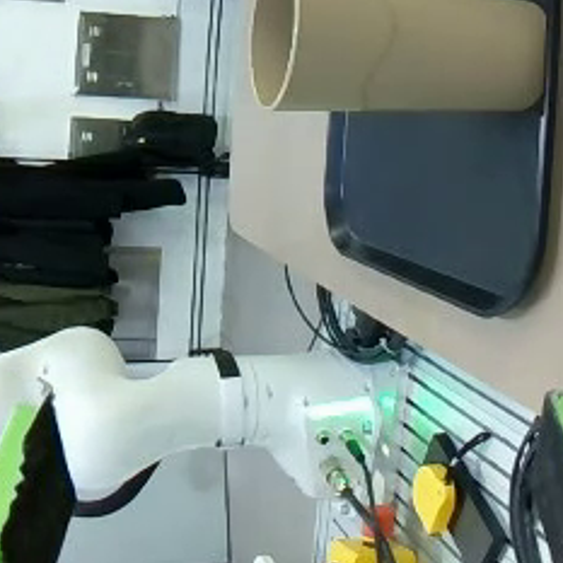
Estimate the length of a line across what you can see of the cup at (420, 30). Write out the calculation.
Actual span ≈ 16.8 cm
Opposite edges: (252, 30), (544, 30)
Span in the image = 544 - 252 = 292 px
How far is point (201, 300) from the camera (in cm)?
431.9
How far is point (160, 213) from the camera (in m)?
4.245
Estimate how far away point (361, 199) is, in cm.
74.0
